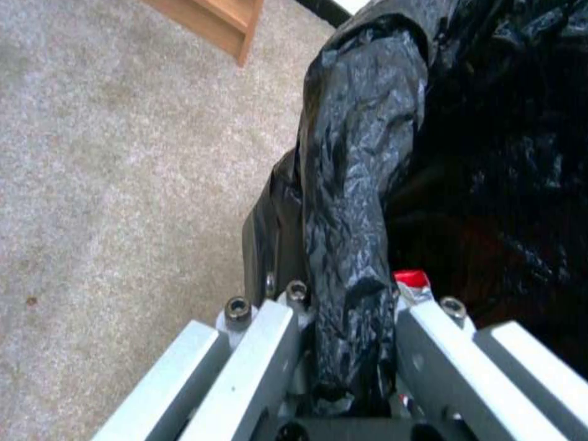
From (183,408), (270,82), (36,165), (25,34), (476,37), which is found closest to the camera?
(183,408)

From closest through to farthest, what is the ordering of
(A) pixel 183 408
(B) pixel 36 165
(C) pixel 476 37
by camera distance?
(A) pixel 183 408 < (C) pixel 476 37 < (B) pixel 36 165

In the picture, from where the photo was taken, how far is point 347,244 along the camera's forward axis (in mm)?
94

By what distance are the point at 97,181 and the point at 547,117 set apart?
46.5 cm

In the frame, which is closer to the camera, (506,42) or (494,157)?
(506,42)

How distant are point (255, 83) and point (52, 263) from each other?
0.420 m

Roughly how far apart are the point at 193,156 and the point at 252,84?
0.200 metres

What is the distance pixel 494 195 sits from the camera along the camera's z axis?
0.202 metres

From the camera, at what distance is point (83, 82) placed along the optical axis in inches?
17.53

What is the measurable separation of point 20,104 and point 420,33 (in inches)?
19.36

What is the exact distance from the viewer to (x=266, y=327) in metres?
0.084

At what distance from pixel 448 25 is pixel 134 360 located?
0.372 metres

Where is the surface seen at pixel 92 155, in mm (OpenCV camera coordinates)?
(-274, -66, 410)

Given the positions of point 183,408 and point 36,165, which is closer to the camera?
point 183,408

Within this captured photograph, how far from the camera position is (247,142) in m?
0.547

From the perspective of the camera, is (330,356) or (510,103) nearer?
(330,356)

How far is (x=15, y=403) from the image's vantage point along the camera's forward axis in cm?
28.5

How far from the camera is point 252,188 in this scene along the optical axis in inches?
20.13

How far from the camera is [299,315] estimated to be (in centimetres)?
9.6

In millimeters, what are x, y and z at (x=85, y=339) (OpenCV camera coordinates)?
(-227, 97, 327)

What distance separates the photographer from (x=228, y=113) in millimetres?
554

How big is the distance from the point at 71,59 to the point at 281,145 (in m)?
0.344

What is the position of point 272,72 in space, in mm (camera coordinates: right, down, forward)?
(-47, -241, 659)
